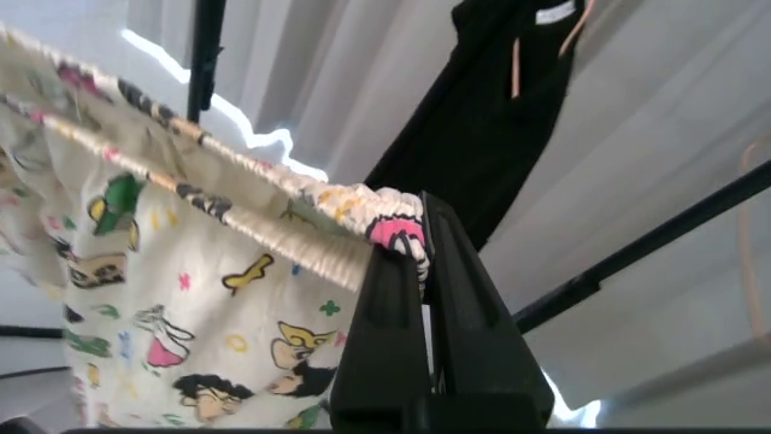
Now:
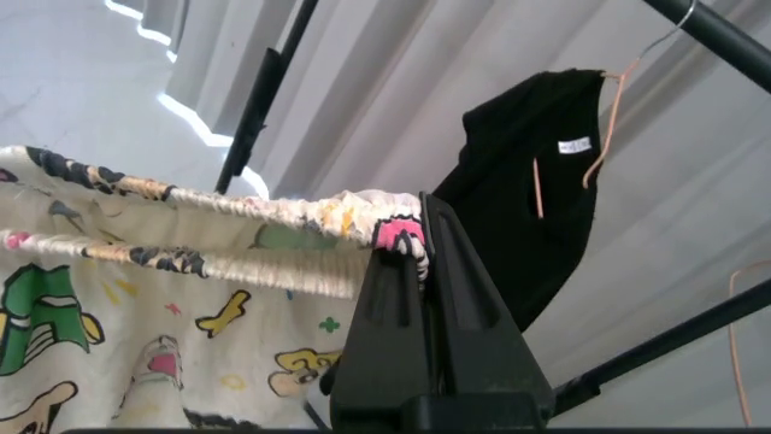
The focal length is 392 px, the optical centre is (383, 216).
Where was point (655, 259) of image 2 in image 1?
[661, 143]
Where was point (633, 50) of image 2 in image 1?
out of view
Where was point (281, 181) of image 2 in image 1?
[261, 112]
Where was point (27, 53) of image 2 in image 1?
out of view
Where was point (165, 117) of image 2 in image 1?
[128, 57]
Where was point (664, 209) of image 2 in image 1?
[671, 86]
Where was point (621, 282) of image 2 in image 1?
[624, 172]
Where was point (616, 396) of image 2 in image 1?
[618, 289]
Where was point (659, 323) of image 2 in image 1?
[664, 210]
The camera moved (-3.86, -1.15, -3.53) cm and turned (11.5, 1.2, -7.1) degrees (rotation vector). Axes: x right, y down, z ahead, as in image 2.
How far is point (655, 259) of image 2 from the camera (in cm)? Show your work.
In image 1: (661, 143)
Lens distortion: small
With the camera's turn undone = (661, 143) rotated by (-11.5, -1.2, 7.1) degrees = (649, 256)
Disparity in x = 649 - 655 = -6 px, too small to triangulate
Depth by eye ≈ 84.7 cm
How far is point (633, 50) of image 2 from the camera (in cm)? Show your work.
In image 1: out of view, so can't triangulate
Depth by eye ≈ 75.1 cm
